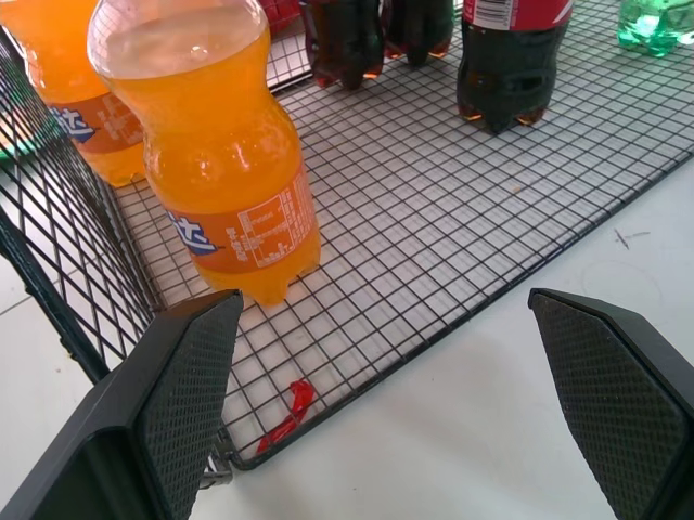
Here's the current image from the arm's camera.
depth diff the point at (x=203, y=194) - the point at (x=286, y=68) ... -20.9 cm
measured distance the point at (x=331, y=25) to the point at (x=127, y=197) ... 17.9 cm
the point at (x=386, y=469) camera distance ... 15.5 cm
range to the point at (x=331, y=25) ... 29.2 cm
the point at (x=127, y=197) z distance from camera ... 27.6 cm
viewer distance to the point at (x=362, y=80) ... 34.4 cm
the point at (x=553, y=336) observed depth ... 9.4 cm
